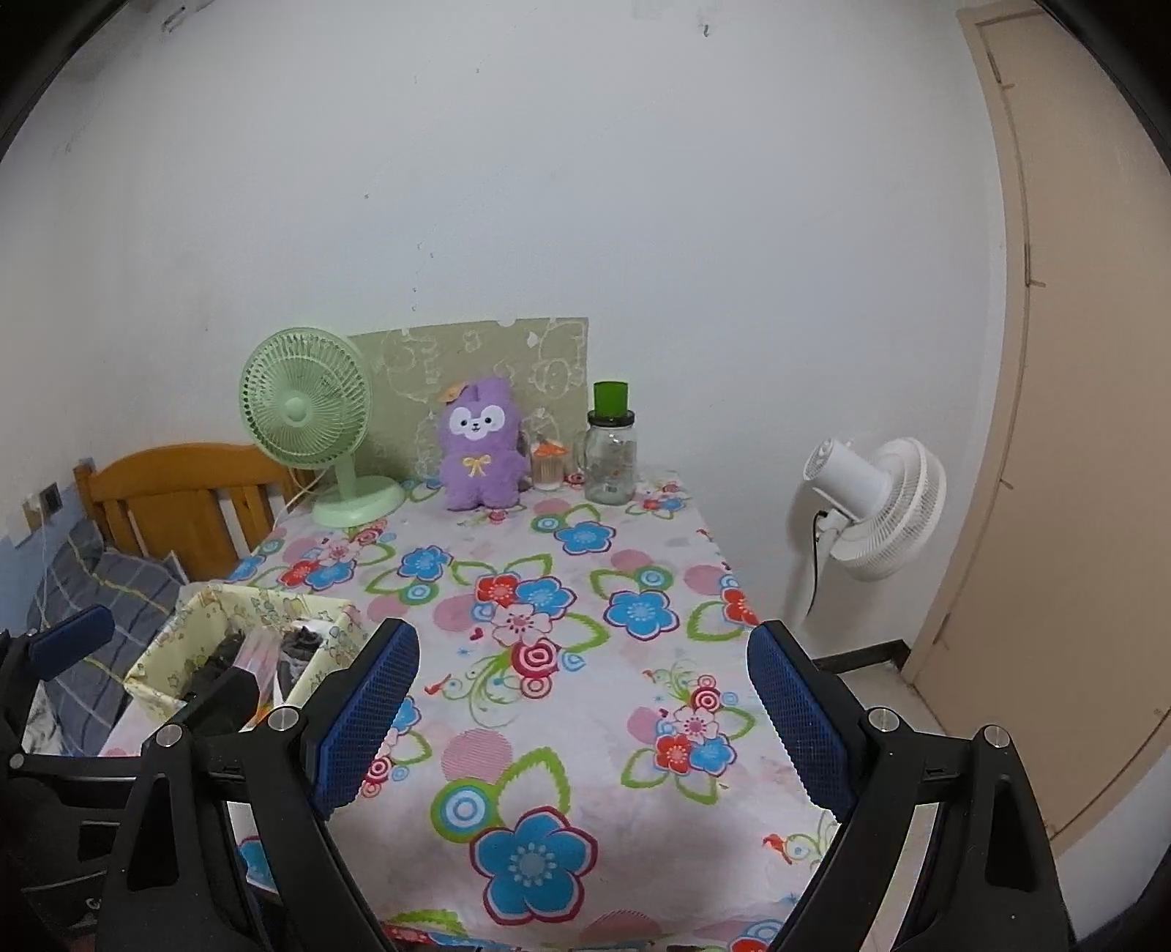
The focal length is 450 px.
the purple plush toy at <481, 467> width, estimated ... 12 cm
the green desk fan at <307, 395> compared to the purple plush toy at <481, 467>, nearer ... The green desk fan
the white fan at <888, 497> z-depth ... 67 cm
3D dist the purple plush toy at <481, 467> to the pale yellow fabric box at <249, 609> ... 41 cm
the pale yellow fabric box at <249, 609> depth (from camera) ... 34 cm
